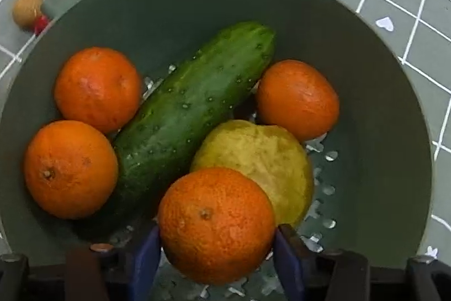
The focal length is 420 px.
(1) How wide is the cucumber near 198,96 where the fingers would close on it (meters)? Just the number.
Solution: 0.035
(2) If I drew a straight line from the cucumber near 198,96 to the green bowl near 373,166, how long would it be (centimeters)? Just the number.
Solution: 10.0
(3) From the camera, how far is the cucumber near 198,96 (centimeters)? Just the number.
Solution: 20.5
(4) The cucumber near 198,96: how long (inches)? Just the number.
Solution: 5.5
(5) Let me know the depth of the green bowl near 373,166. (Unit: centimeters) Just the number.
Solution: 21.3
